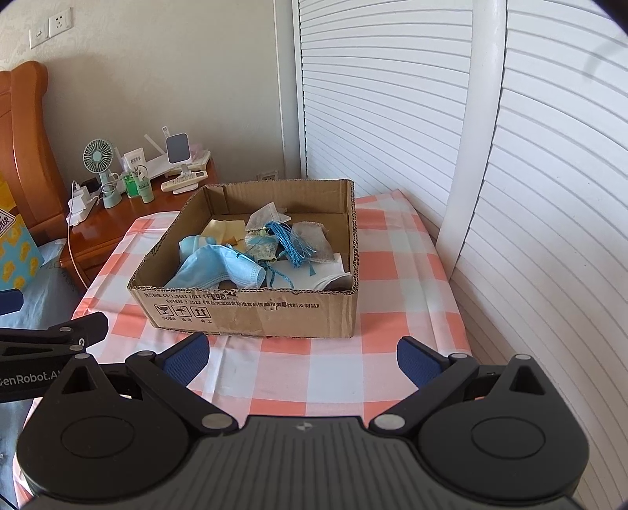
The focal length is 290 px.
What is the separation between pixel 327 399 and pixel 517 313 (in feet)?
0.87

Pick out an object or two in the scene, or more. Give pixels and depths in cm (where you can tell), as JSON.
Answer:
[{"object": "pink-and-white checked tablecloth", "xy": [314, 377], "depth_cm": 28.5}, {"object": "yellowish cloth", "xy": [222, 230], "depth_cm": 41.9}, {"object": "white cloth", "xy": [316, 278]}, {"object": "blue tasselled sachet", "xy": [275, 243], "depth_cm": 38.0}, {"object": "cardboard box", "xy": [251, 310], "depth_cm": 28.5}]

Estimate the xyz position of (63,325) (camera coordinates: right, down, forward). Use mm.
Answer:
(-131, 31, 116)

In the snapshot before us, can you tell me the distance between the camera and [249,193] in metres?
0.47

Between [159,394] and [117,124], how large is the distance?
3.392ft

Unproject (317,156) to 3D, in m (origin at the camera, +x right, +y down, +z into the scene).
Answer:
(0.037, -0.370, 0.913)

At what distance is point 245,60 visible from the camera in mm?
771

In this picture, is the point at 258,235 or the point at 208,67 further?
the point at 208,67

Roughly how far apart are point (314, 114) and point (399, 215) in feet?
1.77

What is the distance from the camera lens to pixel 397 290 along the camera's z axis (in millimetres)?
360

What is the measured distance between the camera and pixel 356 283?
272 mm

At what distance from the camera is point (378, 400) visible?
0.848 feet

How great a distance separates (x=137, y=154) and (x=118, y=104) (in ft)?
1.04

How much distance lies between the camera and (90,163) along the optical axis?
0.63 m

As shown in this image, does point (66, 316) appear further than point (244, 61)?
No

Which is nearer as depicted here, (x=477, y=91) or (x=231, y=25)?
(x=477, y=91)

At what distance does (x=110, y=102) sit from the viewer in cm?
68.3

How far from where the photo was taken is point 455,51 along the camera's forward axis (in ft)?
0.93
